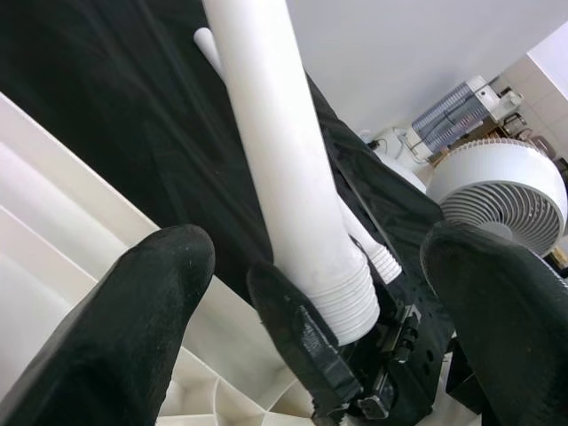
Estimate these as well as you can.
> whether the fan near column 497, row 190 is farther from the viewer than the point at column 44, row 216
Yes.
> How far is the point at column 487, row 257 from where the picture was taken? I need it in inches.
Around 2.9 inches.
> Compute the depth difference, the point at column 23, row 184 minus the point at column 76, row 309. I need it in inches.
Around 4.8 inches.
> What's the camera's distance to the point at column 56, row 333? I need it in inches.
Around 2.4 inches.
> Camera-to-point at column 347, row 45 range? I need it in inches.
Around 31.4 inches.
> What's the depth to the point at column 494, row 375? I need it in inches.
Around 2.8 inches.
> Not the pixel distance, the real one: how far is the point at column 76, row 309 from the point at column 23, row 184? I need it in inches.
Around 6.3 inches.
